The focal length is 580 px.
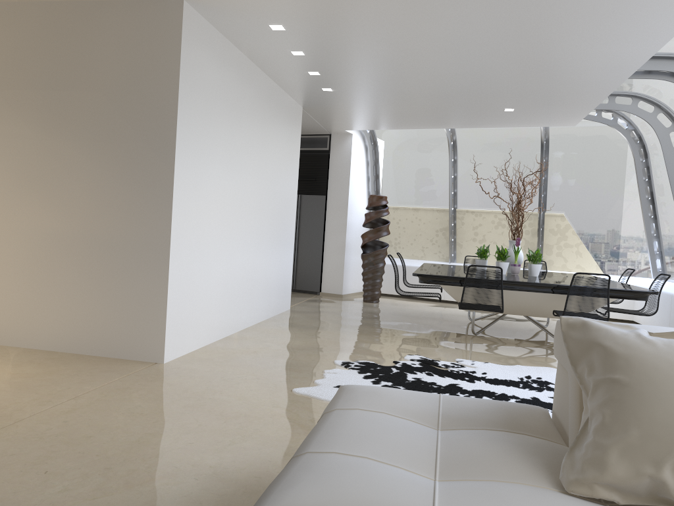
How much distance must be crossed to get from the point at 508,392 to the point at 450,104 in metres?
4.33

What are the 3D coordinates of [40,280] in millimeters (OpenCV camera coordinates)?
(-2491, 229, 4903)

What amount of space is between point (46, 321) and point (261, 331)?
2.25m

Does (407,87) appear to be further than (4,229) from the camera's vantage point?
Yes

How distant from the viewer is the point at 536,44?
512 cm

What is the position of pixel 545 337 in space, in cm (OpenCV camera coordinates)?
(263, 106, 733)

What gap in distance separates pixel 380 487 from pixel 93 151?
4.15 meters

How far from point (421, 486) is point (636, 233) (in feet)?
30.7

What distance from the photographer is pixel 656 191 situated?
914cm

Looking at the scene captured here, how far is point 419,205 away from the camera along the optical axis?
435 inches

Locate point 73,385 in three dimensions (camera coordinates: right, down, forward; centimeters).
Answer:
(-178, 89, 395)

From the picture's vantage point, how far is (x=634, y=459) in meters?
1.53

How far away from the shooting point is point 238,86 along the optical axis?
5.88 metres

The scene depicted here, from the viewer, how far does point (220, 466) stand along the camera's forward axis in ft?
9.10

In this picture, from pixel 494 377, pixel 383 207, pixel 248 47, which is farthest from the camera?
pixel 383 207

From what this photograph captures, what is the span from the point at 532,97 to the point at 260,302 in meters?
4.08

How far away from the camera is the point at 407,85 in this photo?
680cm

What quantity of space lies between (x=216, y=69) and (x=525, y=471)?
460cm

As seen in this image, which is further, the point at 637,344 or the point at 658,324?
the point at 658,324

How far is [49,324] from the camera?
193 inches

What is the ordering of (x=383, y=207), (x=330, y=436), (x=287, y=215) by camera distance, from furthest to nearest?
(x=383, y=207) → (x=287, y=215) → (x=330, y=436)

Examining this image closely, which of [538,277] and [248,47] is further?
[538,277]

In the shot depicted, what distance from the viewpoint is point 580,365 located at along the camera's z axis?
180 cm
